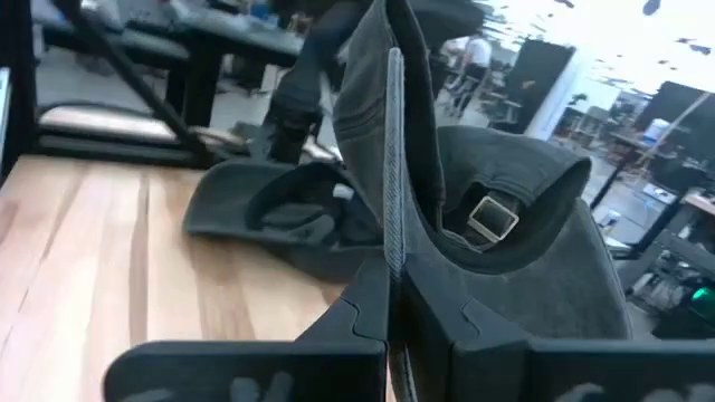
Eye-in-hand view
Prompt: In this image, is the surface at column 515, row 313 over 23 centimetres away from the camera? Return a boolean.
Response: false

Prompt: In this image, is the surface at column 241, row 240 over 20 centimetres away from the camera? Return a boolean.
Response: true

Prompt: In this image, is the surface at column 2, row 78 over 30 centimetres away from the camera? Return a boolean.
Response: true

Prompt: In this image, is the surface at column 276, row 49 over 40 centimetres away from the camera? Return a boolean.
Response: true

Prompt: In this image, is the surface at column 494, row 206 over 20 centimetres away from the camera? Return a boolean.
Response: false

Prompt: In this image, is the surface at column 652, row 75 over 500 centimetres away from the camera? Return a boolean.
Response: false

